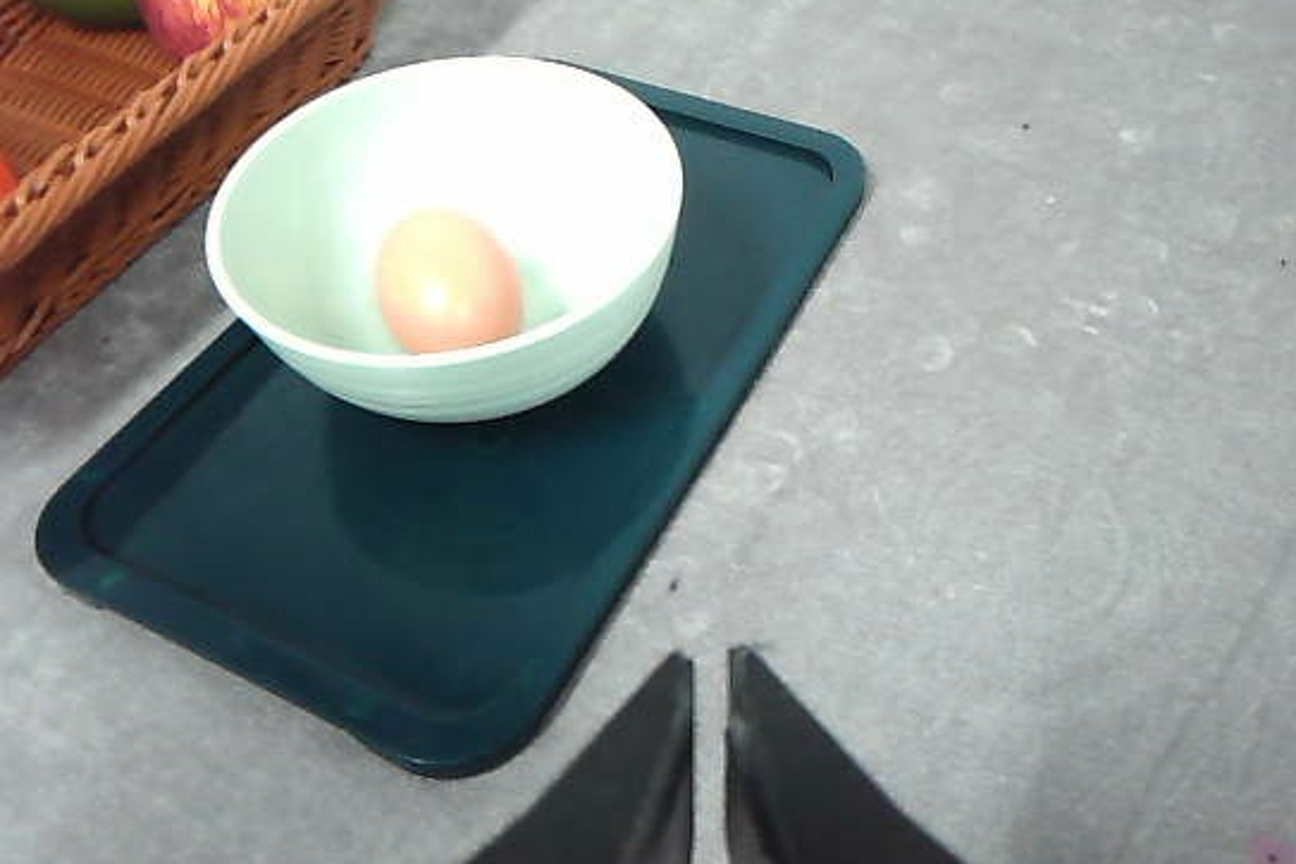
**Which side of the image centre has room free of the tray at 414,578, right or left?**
Right.

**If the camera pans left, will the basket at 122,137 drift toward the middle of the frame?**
Yes.

